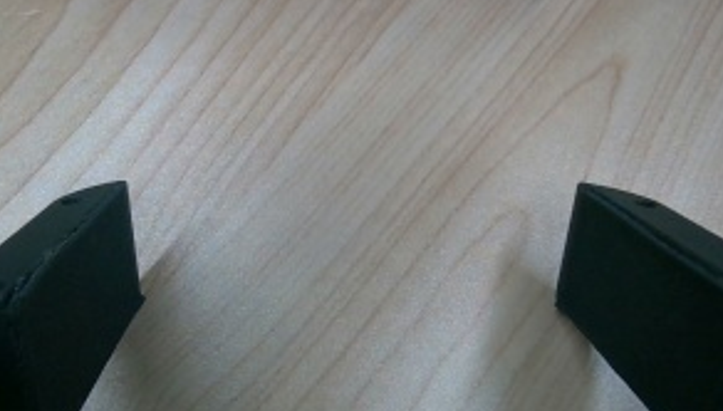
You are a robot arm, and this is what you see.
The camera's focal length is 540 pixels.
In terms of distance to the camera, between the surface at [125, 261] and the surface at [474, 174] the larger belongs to the surface at [474, 174].
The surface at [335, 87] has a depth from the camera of 12cm.
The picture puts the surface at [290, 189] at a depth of 11cm.
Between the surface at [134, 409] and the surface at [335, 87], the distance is 8cm.
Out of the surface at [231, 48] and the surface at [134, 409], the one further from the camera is the surface at [231, 48].
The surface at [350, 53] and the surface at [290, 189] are 4cm apart.
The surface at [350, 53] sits 13cm from the camera.
